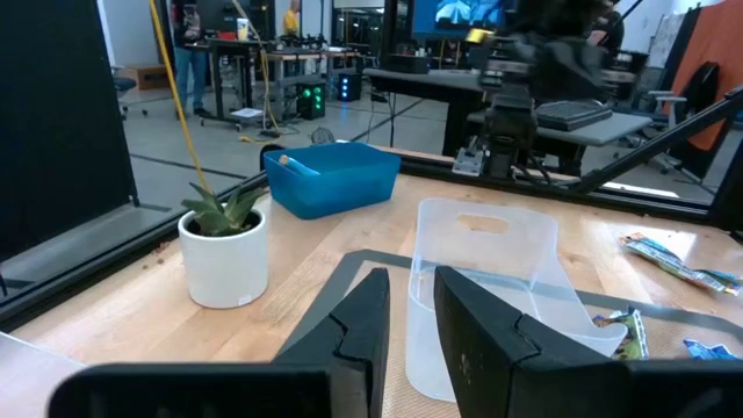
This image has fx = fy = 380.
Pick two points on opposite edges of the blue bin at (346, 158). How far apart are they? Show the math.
Physical span ≈ 19.3 cm
Opposite edges: (270, 187), (396, 173)
Span in the image = √((396 - 270)² + (187 - 173)²) = 127 px
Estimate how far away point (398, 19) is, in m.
1.140
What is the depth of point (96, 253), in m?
0.382
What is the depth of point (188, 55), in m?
3.501
